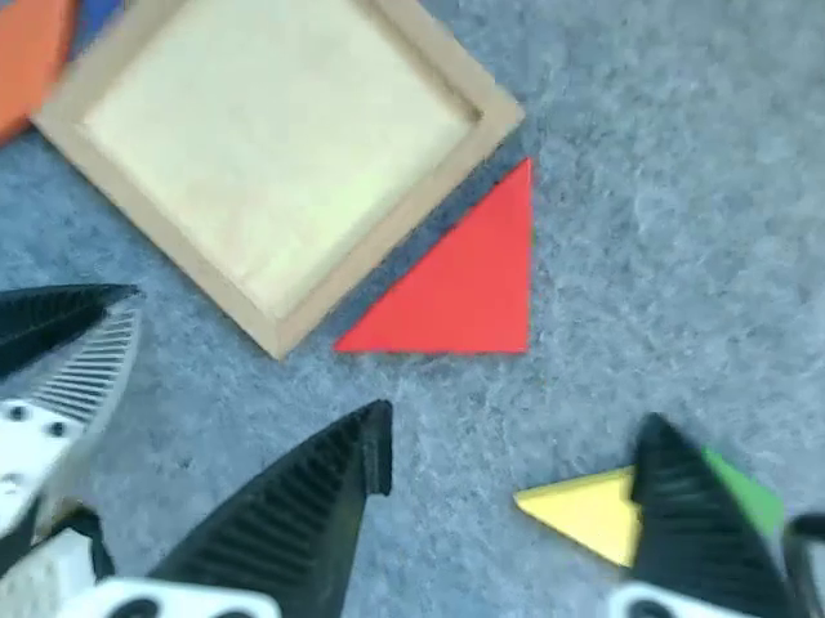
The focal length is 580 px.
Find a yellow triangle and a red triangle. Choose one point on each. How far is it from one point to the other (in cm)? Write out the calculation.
Yellow triangle: at (585, 509), depth ~ 20.7 cm
Red triangle: at (469, 282), depth ~ 20.3 cm
Offset across the image ~ 9.1 cm
Depth offset = 20.7 - 20.3 = 0.4 cm
Total distance = sqrt(offset across the image**2 + depth offset**2) = sqrt(9.1**2 + 0.4**2) = 9.1 cm
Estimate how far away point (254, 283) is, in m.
0.209
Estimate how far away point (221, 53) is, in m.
0.201
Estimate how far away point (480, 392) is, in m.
0.212
